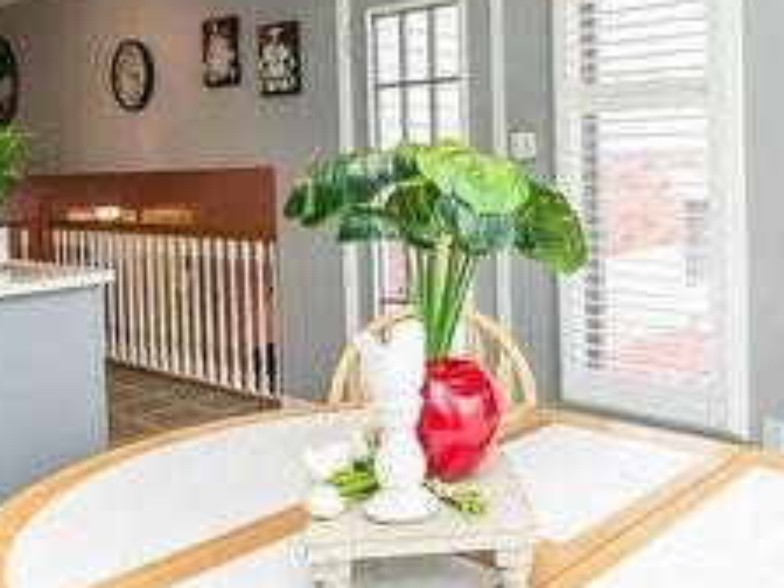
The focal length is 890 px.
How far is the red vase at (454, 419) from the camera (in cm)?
116.6
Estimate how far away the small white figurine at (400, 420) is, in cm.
105.5
